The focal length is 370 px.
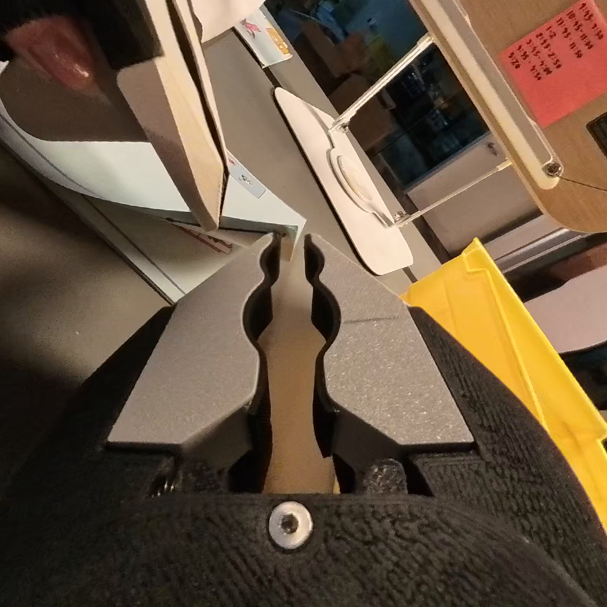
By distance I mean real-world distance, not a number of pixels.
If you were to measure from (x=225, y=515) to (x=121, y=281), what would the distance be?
11.7 centimetres

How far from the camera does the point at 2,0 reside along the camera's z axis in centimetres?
7.9

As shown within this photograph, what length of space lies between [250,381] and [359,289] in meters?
0.042

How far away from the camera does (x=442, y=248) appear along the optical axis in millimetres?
4030

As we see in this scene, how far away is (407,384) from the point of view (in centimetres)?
7.7

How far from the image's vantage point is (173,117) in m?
0.104

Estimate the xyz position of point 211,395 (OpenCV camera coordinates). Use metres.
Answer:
(-0.018, 0.018, 0.075)

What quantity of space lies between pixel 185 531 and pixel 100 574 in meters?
0.010

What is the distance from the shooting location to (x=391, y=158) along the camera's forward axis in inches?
153.96

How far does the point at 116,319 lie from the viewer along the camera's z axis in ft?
0.453

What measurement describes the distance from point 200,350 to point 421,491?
2.02 inches

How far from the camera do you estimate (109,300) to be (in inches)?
5.47

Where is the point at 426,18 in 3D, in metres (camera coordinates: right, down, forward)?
(0.111, -0.259, 0.313)

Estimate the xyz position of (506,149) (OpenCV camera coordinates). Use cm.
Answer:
(18.5, -14.1, 32.8)

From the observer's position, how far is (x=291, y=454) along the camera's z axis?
17.9 cm

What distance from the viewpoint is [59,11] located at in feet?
0.274

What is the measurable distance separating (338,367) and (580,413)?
0.304 metres
